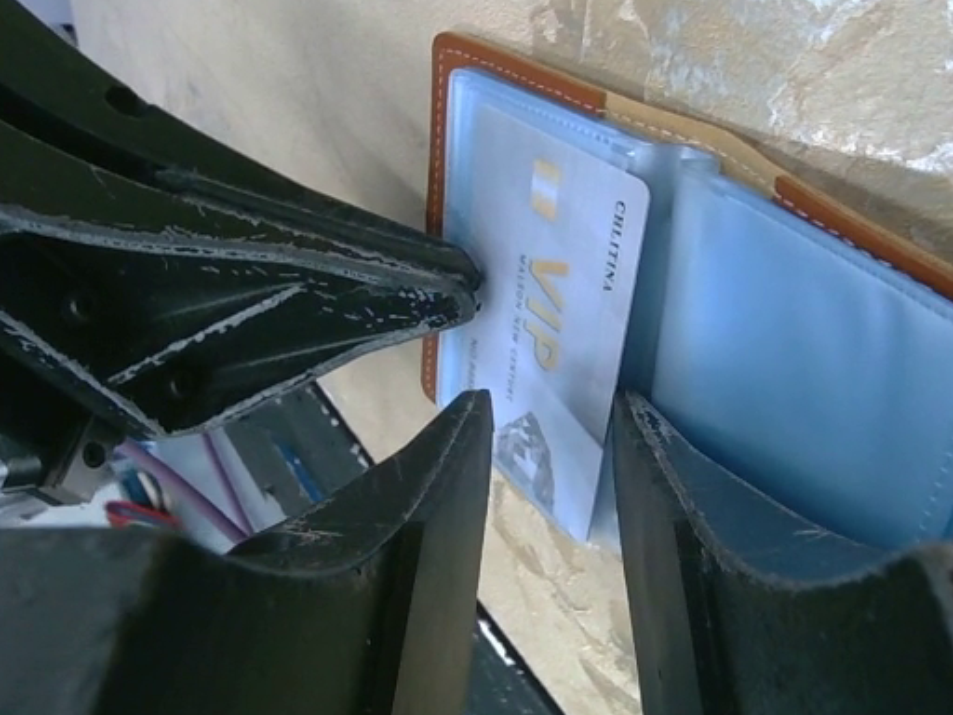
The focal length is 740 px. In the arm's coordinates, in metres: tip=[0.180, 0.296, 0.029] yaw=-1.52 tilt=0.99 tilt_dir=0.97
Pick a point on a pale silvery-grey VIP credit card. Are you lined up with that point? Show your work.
Pale silvery-grey VIP credit card: pixel (550, 218)
Where the gripper would land, going straight down: (573, 397)
Gap right in the picture ~ -0.005 m
Gap up in the picture ~ 0.037 m
Picture right, in the arm's axes = (cos(yaw), sin(yaw)) = (cos(-1.52), sin(-1.52)) = (0.051, -0.999)
Picture up, in the arm's axes = (-sin(yaw), cos(yaw)) = (0.999, 0.051)
Move = gap right * picture right + gap up * picture up = -0.005 * (0.051, -0.999) + 0.037 * (0.999, 0.051) = (0.037, 0.007) m
New position = tip + move = (0.180, 0.296) + (0.037, 0.007) = (0.217, 0.303) m
Length of the move = sqrt(0.037**2 + 0.007**2) = 0.038 m
Lined up (within 0.02 m)? 0.038 >= 0.02, so no
